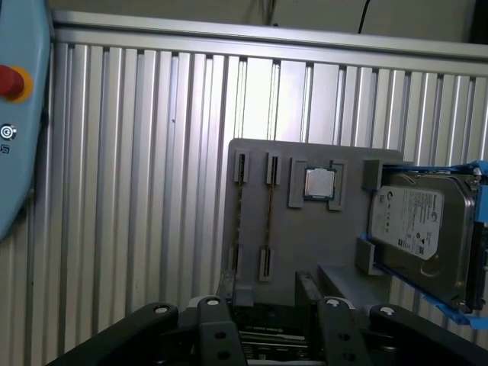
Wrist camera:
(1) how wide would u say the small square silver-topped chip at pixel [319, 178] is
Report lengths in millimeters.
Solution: Approximately 33 millimeters
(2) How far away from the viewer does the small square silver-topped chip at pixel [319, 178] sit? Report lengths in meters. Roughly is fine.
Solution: Approximately 0.34 meters
